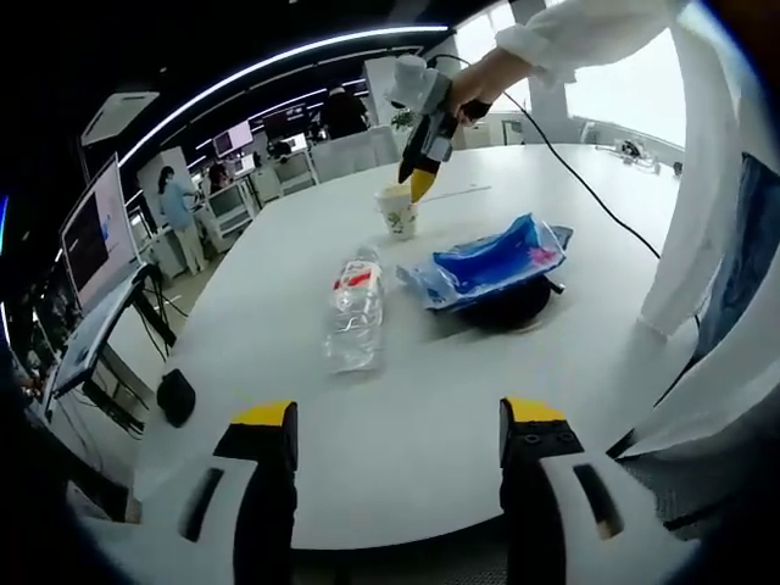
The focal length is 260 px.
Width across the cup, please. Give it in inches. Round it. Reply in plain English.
I'd put it at 2 in.

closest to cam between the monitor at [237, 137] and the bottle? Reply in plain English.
The bottle is closer.

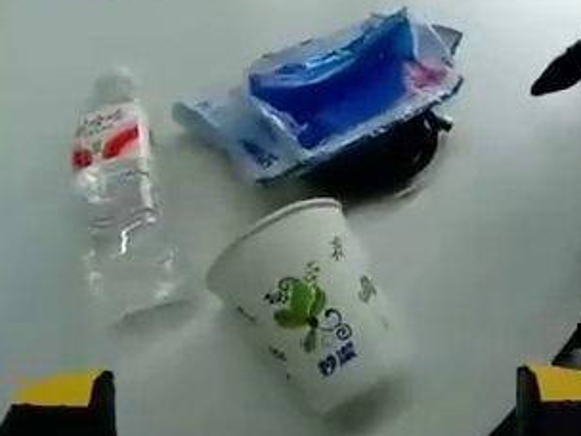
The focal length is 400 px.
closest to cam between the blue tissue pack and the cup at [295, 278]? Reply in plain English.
The cup is closer.

